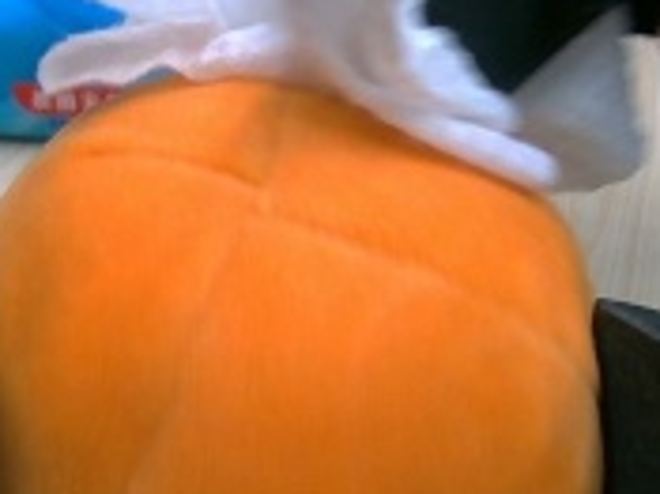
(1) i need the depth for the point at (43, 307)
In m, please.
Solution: 0.079
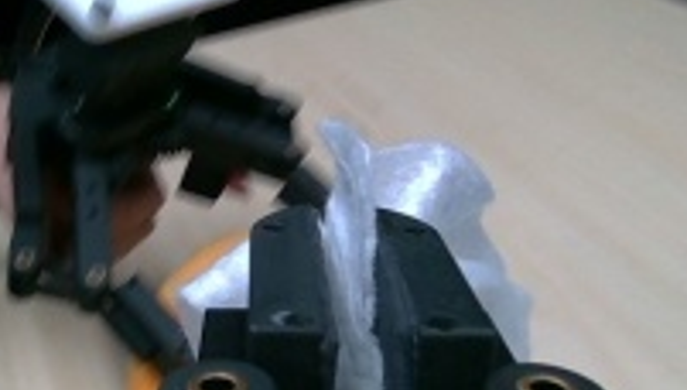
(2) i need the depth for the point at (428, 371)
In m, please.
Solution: 0.077
